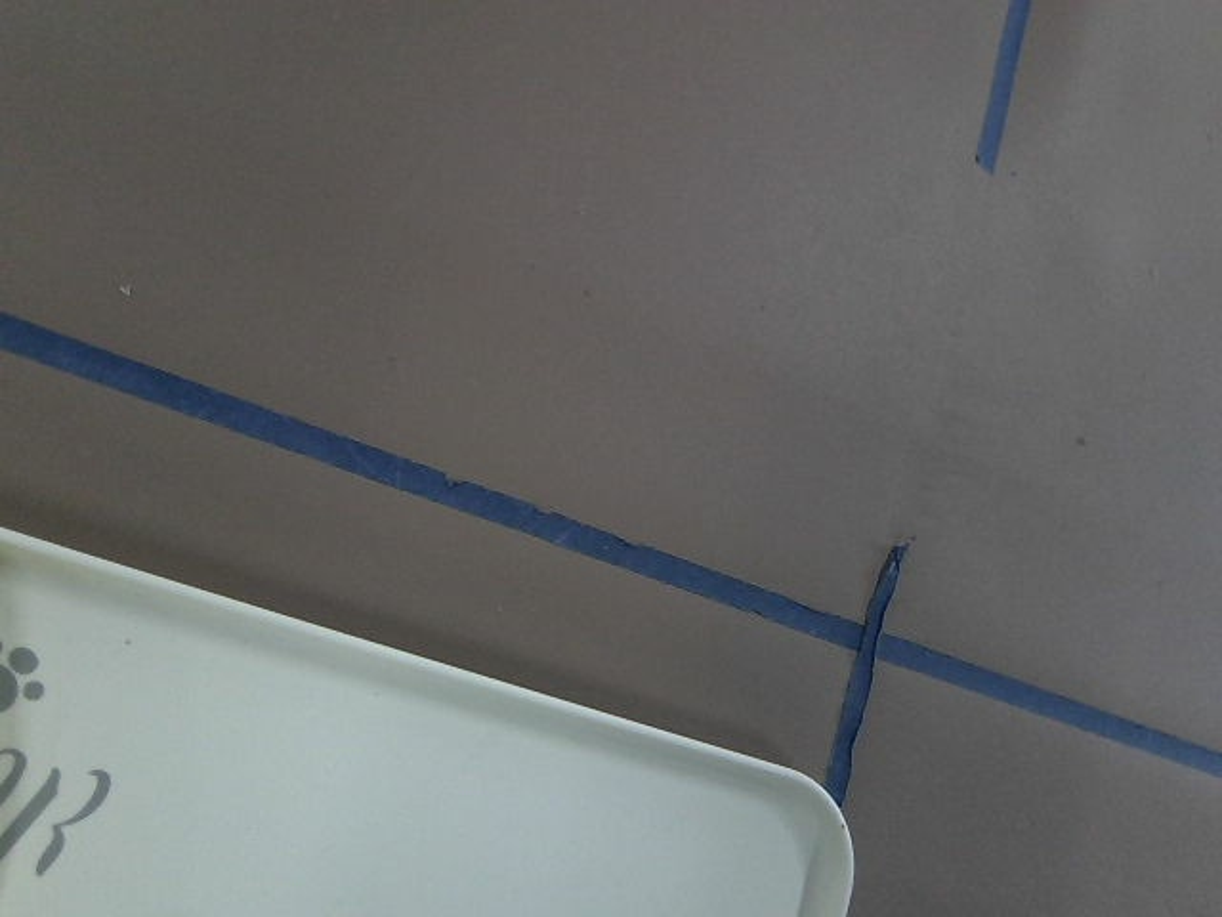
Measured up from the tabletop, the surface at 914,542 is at 0.0 cm.
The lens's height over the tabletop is 28.7 cm.
